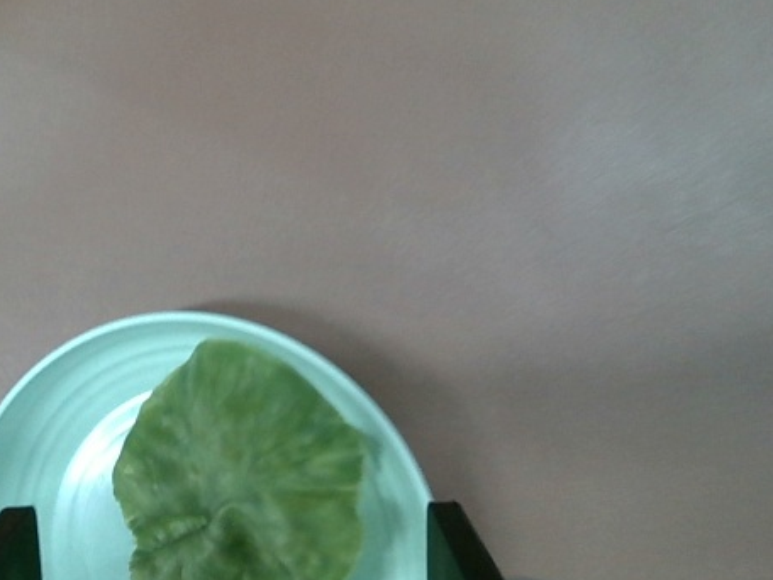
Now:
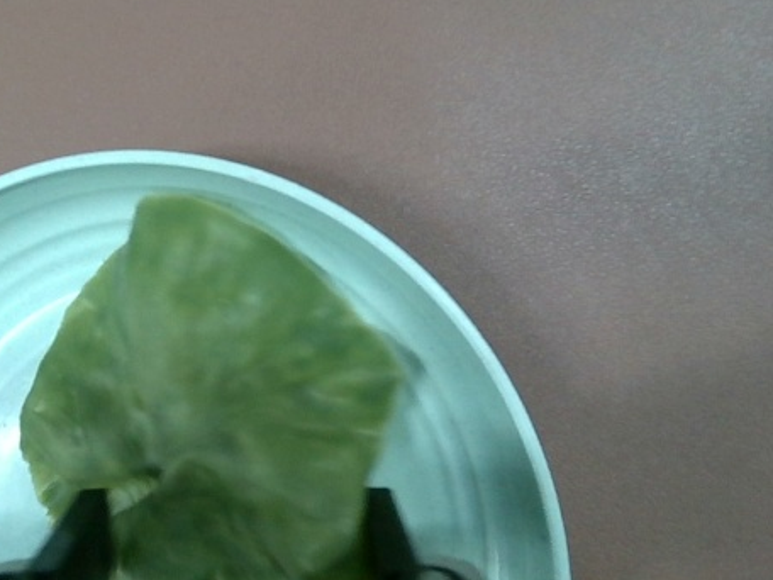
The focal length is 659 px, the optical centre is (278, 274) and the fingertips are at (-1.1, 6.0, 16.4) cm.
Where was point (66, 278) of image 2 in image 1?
[142, 381]
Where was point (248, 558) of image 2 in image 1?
[264, 564]
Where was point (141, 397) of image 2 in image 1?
[196, 466]
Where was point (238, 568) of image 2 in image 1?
[257, 570]
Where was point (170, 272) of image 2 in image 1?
[223, 390]
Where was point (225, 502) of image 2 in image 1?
[253, 532]
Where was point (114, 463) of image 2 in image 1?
[178, 507]
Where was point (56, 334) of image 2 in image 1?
[136, 419]
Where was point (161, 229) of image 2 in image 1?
[217, 362]
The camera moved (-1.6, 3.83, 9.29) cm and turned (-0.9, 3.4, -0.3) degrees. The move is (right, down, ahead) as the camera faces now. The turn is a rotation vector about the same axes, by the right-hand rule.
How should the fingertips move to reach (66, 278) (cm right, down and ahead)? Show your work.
Match in image 1: (142, 381)
Lens distortion: small
Without the rotation = (142, 381) rotated by (0.9, -3.4, 0.3) degrees = (101, 371)
Disparity in y = 371 - 278 = 93 px
Pixels from centre = 371 - 274 = 97 px
Depth = (focal length × move down - pixels from centre × move ahead) / disparity = (659 × 3.83 - 97 × 9.29) / 93 = (2523.97 - 901.13) / 93 = 1622.84 / 93 = 17.4 cm
Right of the camera = (x - centre x) × depth / focal length = (66 - 278) × 17.4 / 659 = -5.6 cm
Down from the camera = (y - centre y) × depth / focal length = (278 - 274) × 17.4 / 659 = 0.1 cm
Offset = (right, down, depth) - fingertips = (-5.6, 0.1, 17.4) - (-1.1, 6.0, 16.4) = (-4.5, -5.9, 1.0) cm
Between the fingers? no
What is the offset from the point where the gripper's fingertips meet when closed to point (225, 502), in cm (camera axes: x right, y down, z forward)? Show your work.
Match in image 1: (253, 532)
Lens distortion: small, but there's too little parallax to triangulate reliably
Depth ≈ 14.7 cm
Right of the camera = (x - centre x) × depth / focal length = (225 - 278) × 14.7 / 659 = -1.2 cm
Down from the camera = (y - centre y) × depth / focal length = (502 - 274) × 14.7 / 659 = 5.1 cm
Offset = (right, down, depth) - fingertips = (-1.2, 5.1, 14.7) - (-1.1, 6.0, 16.4) = (-0.1, -0.9, -1.7) cm
Between the fingers? maybe
